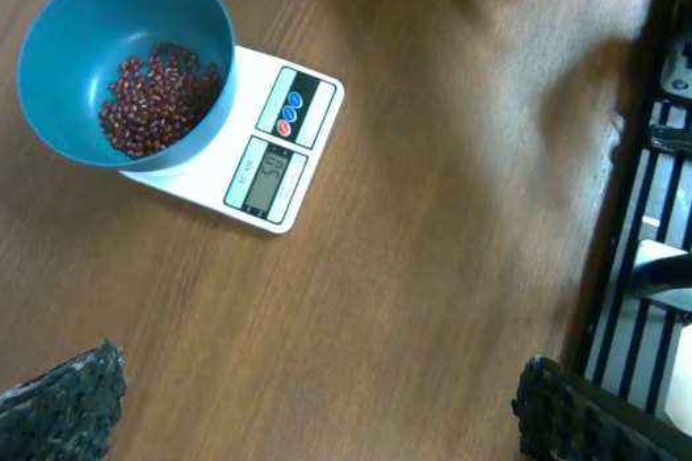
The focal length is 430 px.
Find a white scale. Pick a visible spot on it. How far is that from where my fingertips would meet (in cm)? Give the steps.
Where the fingertips would meet: pixel (323, 376), depth ≈ 9.5 cm
White scale: pixel (246, 177), depth ≈ 37.5 cm
Forward = object depth − fingertip depth = 37.5 − 9.5 = 28.0 cm
Right of the fingertips ≈ -7.1 cm
Down from the fingertips ≈ -7.5 cm
Distance = √(forward² + right² + down²) = √(28.0² + (-7.1)² + (-7.5)²) = 29.8 cm
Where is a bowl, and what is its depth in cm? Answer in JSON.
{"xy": [100, 25], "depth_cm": 36.1}
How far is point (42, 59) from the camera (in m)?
0.334
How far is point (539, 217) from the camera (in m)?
0.371
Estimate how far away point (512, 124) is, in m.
0.391
